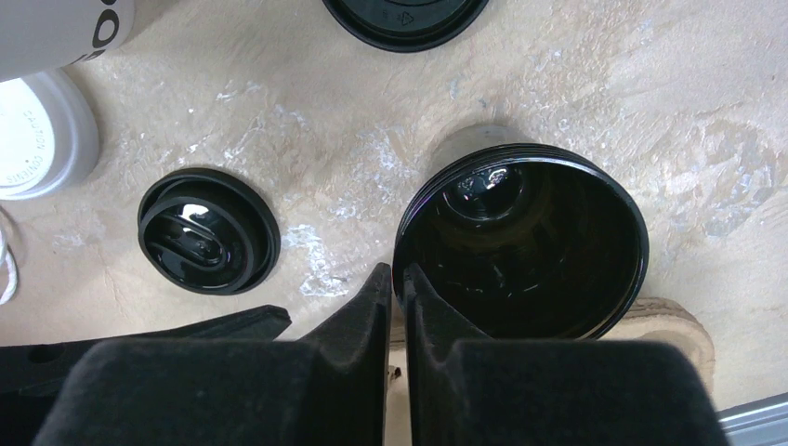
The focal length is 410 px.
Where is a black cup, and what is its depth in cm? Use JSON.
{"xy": [523, 236], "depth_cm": 19.1}
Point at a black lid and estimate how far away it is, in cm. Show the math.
Position in the image: (209, 229)
Edge pixels: (147, 192), (269, 273)
Size in the image = sqrt((269 - 147)^2 + (273 - 192)^2) = 146 px
Real size ≈ 8.7 cm
Distance = focal length * real size / size in the image = 410 * 8.7 / 146 = 24.4 cm
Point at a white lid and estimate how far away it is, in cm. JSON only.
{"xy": [47, 121], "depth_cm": 20.8}
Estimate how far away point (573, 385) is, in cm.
3.2
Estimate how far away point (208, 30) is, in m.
0.207
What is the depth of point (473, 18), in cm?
18.6
